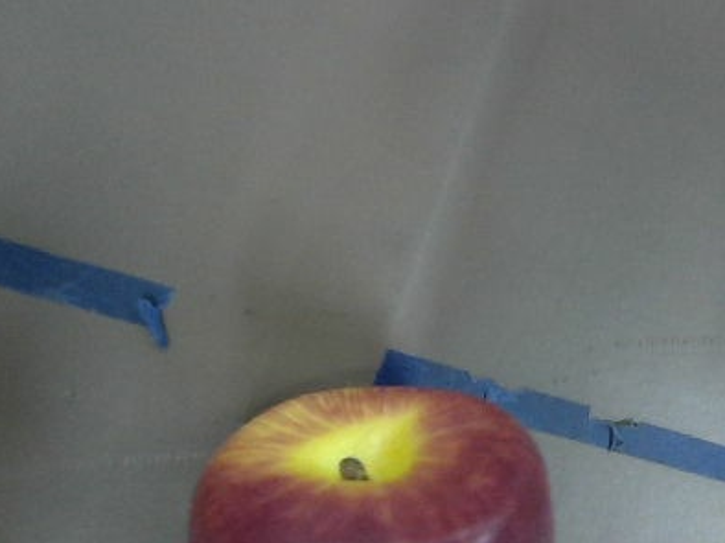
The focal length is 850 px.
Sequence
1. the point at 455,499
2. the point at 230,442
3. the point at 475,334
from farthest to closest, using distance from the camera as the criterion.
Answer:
the point at 475,334 > the point at 230,442 > the point at 455,499

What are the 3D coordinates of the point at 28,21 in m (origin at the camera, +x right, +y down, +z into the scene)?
(-0.065, -0.049, 0.173)

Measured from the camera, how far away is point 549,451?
0.219 m

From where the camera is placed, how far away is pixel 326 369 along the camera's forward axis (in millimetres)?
201

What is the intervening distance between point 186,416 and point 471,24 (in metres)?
0.109

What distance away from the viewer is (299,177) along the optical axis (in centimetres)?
19.0

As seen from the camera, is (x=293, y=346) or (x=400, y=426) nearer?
(x=400, y=426)

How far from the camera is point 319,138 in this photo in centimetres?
19.0

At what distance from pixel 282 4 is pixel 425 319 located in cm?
7.7

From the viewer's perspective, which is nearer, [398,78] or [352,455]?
[352,455]

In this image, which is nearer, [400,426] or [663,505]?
[400,426]

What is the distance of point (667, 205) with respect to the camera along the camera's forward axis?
0.694 feet

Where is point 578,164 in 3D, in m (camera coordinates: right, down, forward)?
(0.052, -0.026, 0.204)

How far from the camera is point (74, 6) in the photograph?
0.174 meters

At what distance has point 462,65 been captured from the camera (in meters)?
0.193

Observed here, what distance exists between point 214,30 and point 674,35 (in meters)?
0.107

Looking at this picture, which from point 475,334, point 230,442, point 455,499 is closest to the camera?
point 455,499

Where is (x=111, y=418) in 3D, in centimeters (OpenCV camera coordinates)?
(-5.6, 3.3, 19.3)

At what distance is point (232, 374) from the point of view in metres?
0.197

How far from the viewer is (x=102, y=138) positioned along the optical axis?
0.591 ft

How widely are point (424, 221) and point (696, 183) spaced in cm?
7.2

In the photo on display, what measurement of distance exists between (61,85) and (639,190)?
0.134 m

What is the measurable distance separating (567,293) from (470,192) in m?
0.037
